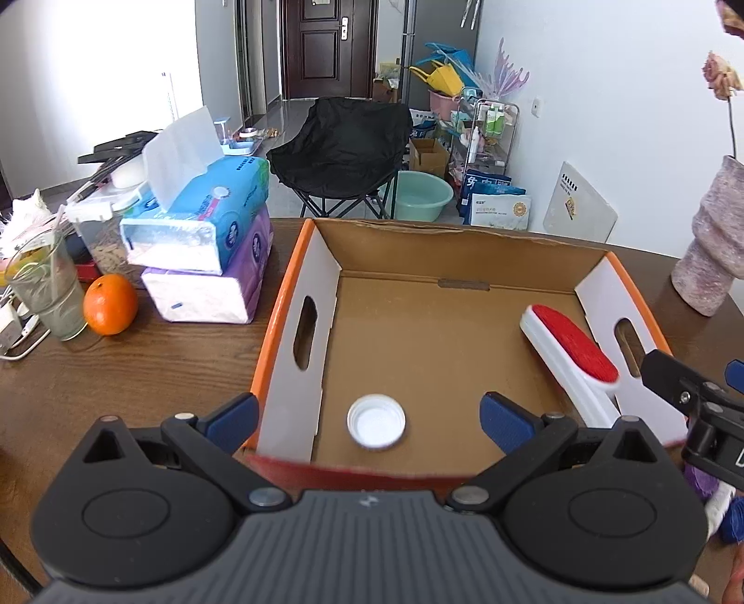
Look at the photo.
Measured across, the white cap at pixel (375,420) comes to 4.2 cm.
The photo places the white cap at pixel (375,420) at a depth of 24.3 cm.
